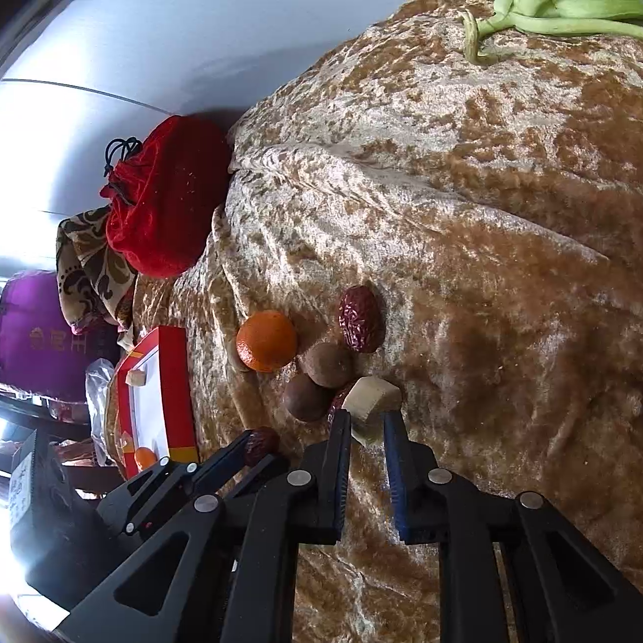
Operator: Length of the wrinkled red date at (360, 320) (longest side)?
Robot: Around 30 mm
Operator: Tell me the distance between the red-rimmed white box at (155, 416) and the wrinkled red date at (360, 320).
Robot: Around 329 mm
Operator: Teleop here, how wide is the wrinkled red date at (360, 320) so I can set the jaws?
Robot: Around 19 mm
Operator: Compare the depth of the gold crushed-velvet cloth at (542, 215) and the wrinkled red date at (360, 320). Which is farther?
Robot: The wrinkled red date
